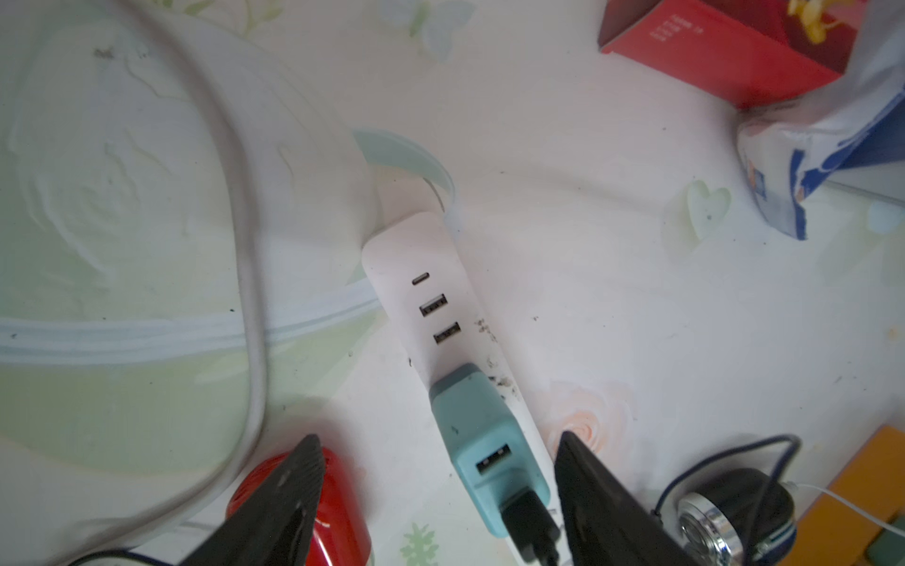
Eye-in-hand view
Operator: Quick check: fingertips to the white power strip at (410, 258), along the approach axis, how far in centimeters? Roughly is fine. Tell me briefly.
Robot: 7cm ahead.
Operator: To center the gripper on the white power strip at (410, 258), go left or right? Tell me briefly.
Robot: Left, as far as I can tell.
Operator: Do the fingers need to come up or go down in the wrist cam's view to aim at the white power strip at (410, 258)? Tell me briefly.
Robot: It has to go up to point at the white power strip at (410, 258).
